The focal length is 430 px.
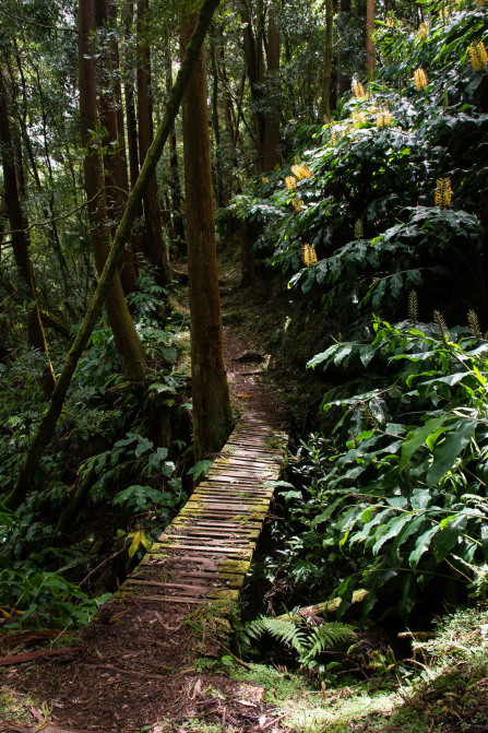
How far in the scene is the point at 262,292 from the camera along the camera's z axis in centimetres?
1041

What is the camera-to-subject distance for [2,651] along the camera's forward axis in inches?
88.0

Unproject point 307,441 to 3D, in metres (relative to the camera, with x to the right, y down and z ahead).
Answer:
(0.77, 0.92, 5.29)

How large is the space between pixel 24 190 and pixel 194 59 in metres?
9.69

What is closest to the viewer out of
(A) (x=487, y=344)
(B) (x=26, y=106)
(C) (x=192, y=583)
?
(A) (x=487, y=344)

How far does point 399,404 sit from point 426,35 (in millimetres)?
4884

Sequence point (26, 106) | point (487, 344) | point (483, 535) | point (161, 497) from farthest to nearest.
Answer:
point (26, 106) → point (161, 497) → point (487, 344) → point (483, 535)

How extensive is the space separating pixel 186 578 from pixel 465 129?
5086 millimetres

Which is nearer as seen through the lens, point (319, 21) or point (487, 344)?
point (487, 344)

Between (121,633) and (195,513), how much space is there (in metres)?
1.52

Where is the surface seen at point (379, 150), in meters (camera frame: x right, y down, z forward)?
(1.44, -2.30, 4.62)

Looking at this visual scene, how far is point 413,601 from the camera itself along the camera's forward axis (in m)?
2.08

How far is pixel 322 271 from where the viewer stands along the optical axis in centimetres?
455

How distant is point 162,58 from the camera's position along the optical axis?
8.80 meters

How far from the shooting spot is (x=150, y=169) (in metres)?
3.66

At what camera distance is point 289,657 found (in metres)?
3.08

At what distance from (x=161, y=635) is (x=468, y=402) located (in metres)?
2.24

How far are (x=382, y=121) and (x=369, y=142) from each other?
0.82ft

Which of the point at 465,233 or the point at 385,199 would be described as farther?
the point at 385,199

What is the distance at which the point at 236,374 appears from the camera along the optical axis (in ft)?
25.2

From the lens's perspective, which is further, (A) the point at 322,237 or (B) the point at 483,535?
(A) the point at 322,237

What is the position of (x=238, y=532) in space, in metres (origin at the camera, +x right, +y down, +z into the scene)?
(-0.05, 1.44, 3.76)

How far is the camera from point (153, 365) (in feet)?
24.8
